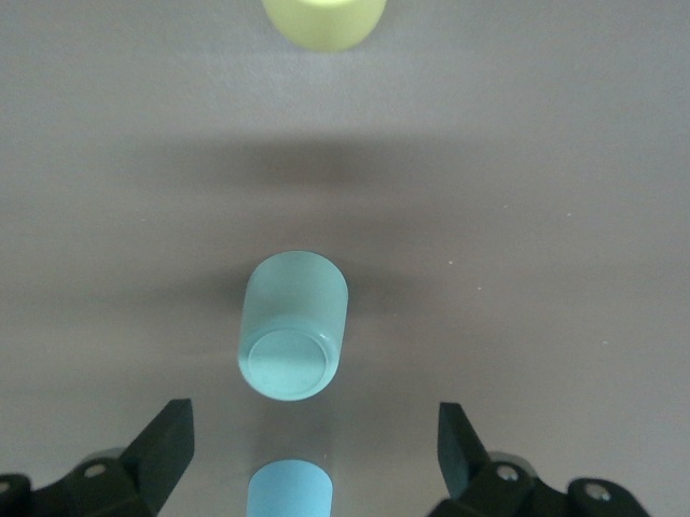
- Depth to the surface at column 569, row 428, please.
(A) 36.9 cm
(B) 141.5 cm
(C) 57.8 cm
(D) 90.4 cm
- A
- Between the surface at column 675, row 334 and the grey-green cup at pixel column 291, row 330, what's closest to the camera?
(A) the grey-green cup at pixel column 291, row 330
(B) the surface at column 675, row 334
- A
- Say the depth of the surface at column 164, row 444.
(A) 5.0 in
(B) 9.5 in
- A
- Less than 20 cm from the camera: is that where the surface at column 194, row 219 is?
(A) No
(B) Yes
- A
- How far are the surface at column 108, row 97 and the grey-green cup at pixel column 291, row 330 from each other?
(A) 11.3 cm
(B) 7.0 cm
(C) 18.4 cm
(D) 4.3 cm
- C
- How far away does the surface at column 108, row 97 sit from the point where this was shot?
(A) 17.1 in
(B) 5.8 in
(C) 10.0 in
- C
